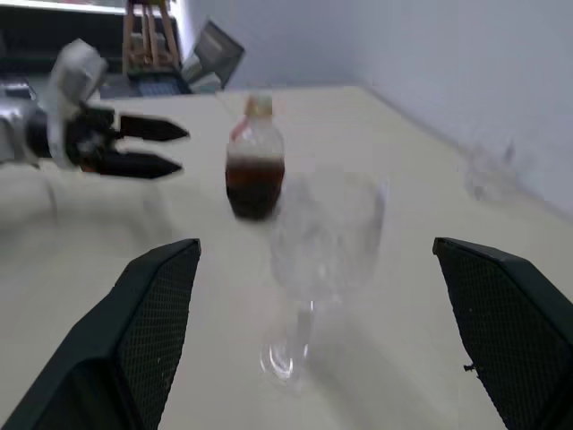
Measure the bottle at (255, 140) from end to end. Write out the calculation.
Physical size ≈ 15.0 cm
Endpoints: (255, 96), (255, 219)
Size in pixels = 219 - 96 = 123 px
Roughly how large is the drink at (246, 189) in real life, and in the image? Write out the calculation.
Physical size ≈ 6.4 cm
Endpoints: (226, 189), (280, 189)
Size in pixels = 280 - 226 = 54 px
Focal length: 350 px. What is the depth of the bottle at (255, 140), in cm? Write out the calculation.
Depth = focal length * physical size / size in pixels = 350 * 15.0 / 123 = 42.7 cm
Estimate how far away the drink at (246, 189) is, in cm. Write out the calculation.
Depth = focal length * physical size / size in pixels = 350 * 6.4 / 54 = 41.5 cm
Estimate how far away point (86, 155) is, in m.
0.325
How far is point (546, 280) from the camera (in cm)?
6.9
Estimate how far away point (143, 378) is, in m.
0.065
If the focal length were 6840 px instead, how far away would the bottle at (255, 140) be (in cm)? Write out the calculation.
Depth = focal length * physical size / size in pixels = 6840 * 15.0 / 123 = 834.1 cm
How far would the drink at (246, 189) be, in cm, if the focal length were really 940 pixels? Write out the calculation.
Depth = focal length * physical size / size in pixels = 940 * 6.4 / 54 = 111.4 cm
